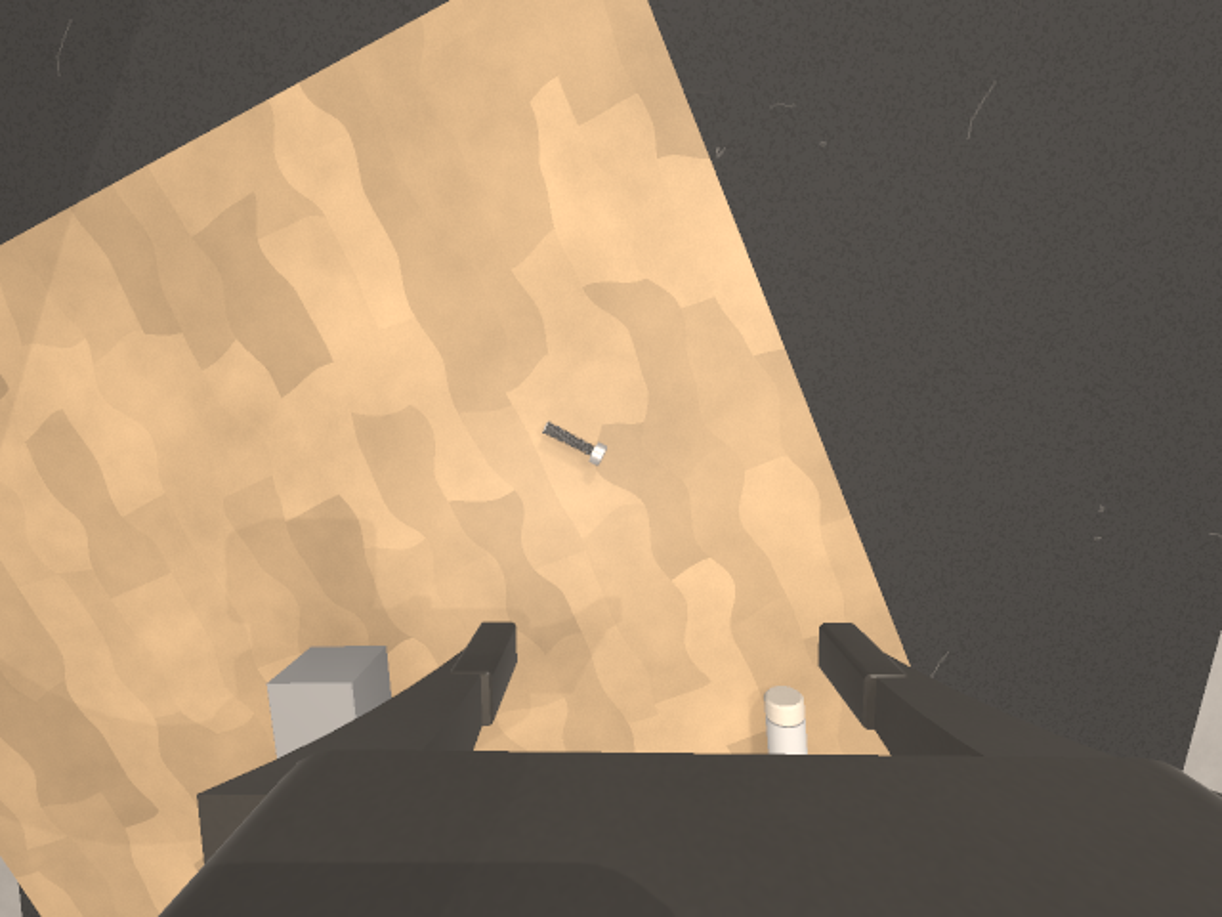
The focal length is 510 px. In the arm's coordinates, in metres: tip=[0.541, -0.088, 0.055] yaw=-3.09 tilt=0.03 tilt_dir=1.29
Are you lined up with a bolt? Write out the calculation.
Bolt: pixel (575, 442)
Spot straight below the gripper: (648, 523)
Offset right in the picture ≈ -0.030 m
Offset up in the picture ≈ 0.036 m
Picture right, in the arm's axes = (cos(yaw), sin(yaw)) = (cos(-3.09), sin(-3.09)) = (-0.999, -0.052)
Picture up, in the arm's axes = (-sin(yaw), cos(yaw)) = (0.052, -0.999)
Move = offset right × picture right + offset up × picture up = -0.030 × (-0.999, -0.052) + 0.036 × (0.052, -0.999) = (0.032, -0.034) m
Target = tip + move = (0.541, -0.088) + (0.032, -0.034) = (0.573, -0.122) m
Distance to move = √(0.032² + (-0.034)²) = 0.047 m
Lined up (within 0.02 m)? 0.047 ≥ 0.02, so no
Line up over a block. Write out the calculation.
Block: pixel (325, 692)
Spot straight below the gripper: (648, 523)
Offset right in the picture ≈ -0.130 m
Offset up in the picture ≈ -0.061 m
Picture right, in the arm's axes = (cos(yaw), sin(yaw)) = (cos(-3.09), sin(-3.09)) = (-0.999, -0.052)
Picture up, in the arm's axes = (-sin(yaw), cos(yaw)) = (0.052, -0.999)
Move = offset right × picture right + offset up × picture up = -0.130 × (-0.999, -0.052) + (-0.061) × (0.052, -0.999) = (0.127, 0.068) m
Target = tip + move = (0.541, -0.088) + (0.127, 0.068) = (0.668, -0.020) m
Distance to move = √(0.127² + 0.068²) = 0.144 m
Lined up before moving (within 0.02 m)? 0.144 ≥ 0.02, so no
